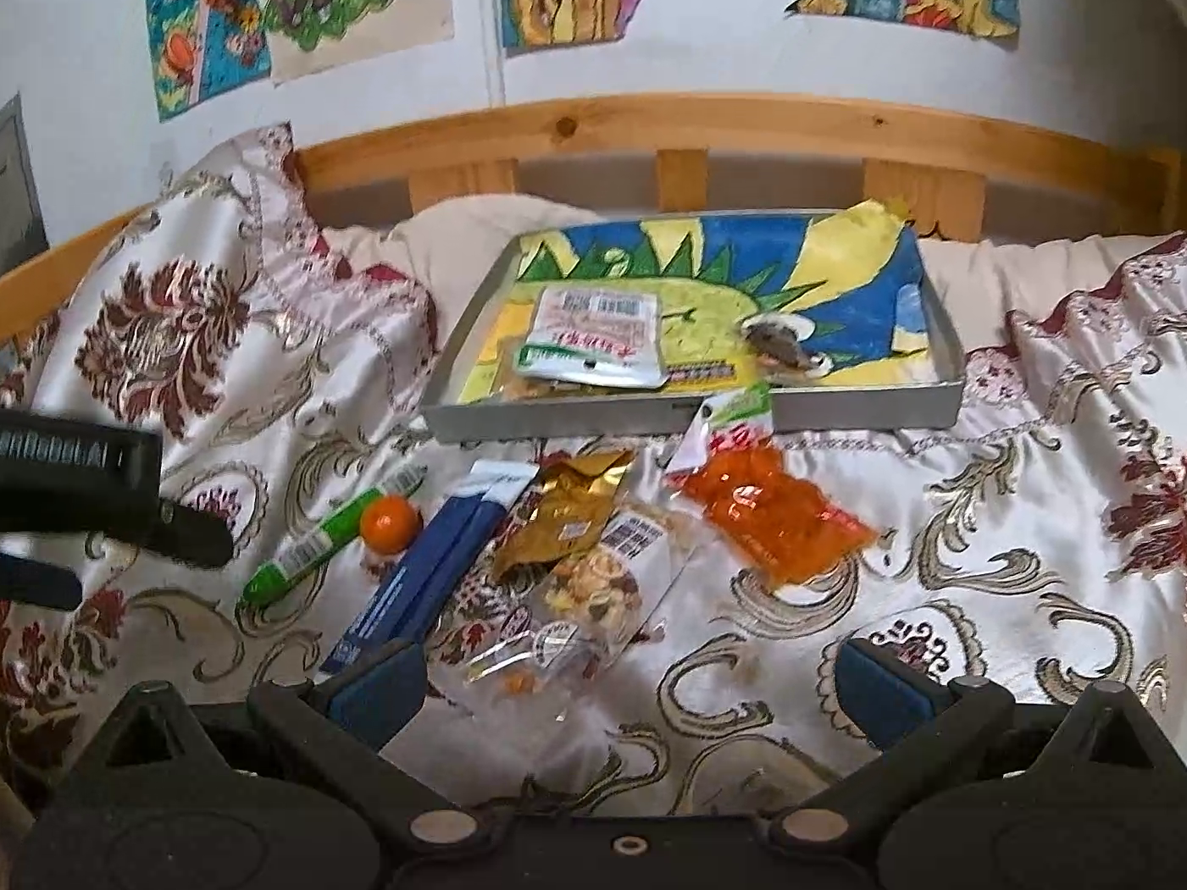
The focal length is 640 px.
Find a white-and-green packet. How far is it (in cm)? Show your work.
Pixel: (594, 336)
Opposite edges: (526, 332), (660, 341)
Apparent size = √((660 - 526)² + (341 - 332)²) = 134 px
Physical size ≈ 9.9 cm
Distance from the camera = focal length · physical size / apparent size = 640 · 9.9 / 134 = 47.3 cm
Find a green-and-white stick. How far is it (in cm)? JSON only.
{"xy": [327, 540], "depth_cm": 33.2}
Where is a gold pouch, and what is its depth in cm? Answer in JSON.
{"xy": [570, 512], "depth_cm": 31.3}
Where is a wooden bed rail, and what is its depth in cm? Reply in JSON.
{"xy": [707, 133], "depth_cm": 50.0}
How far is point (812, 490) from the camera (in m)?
0.323
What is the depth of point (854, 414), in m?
0.361
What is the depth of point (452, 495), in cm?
35.9
